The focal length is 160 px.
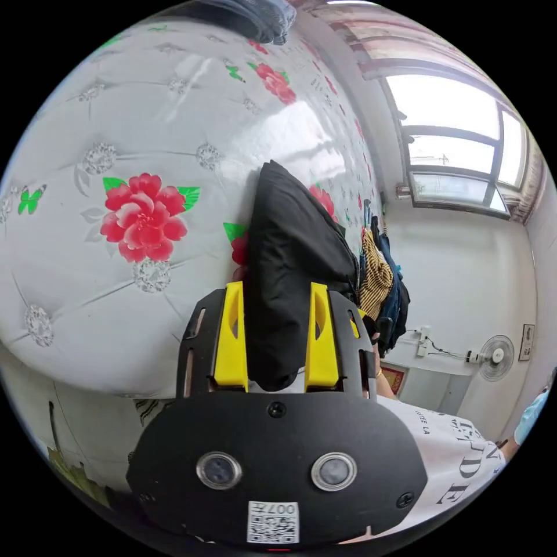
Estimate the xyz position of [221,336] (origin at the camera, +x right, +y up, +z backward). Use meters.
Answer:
(-0.029, -0.027, -0.076)

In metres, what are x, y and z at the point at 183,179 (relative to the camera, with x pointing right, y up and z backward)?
(-0.084, 0.089, -0.109)

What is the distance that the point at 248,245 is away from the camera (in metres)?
0.165

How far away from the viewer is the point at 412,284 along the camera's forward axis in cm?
111.4

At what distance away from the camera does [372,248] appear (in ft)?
2.068

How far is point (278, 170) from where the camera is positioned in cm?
17.3

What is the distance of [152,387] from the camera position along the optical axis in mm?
94

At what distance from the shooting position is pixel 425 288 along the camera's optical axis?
1.032m

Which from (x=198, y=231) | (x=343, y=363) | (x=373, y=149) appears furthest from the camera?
(x=373, y=149)

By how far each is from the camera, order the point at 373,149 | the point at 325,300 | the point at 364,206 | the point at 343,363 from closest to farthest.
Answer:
the point at 343,363 < the point at 325,300 < the point at 364,206 < the point at 373,149

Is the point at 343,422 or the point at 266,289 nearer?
the point at 343,422

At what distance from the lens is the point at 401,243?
1.247 m

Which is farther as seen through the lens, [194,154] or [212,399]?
[194,154]

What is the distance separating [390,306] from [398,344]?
740 millimetres

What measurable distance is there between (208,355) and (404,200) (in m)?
1.988

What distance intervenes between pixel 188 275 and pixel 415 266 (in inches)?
63.10

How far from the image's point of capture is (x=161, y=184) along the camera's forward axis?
96 mm

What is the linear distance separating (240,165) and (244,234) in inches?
3.18

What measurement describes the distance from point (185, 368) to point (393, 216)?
188.3cm

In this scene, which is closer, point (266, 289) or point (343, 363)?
point (343, 363)

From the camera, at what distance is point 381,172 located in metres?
1.153

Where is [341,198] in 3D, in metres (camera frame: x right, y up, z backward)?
(0.168, 0.231, -0.396)

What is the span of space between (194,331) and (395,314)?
821 millimetres
